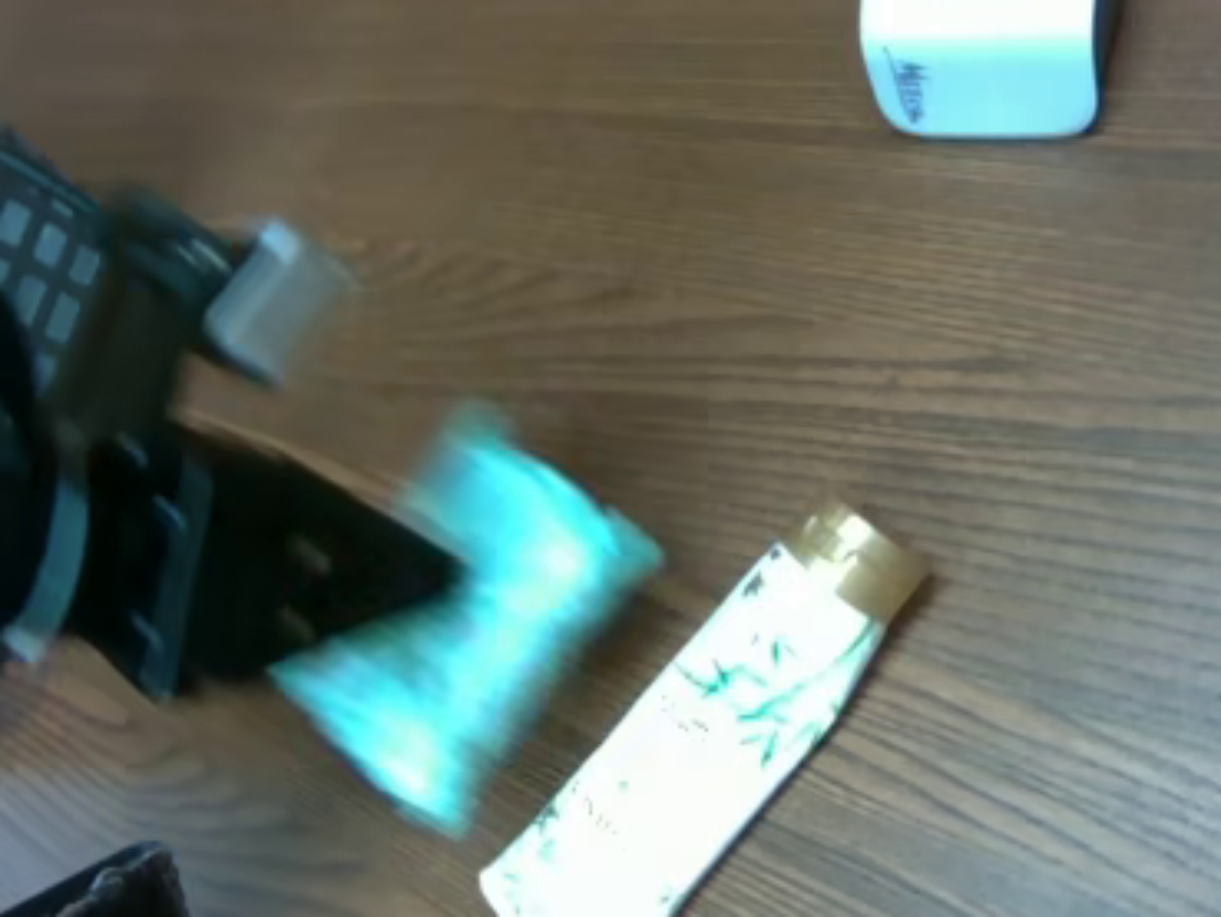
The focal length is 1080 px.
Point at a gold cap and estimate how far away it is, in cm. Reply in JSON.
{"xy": [875, 571], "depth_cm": 36.9}
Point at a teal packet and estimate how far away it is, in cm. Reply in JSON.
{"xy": [425, 686], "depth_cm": 37.9}
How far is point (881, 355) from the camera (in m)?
0.43
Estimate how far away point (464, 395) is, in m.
0.53
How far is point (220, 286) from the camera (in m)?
0.29
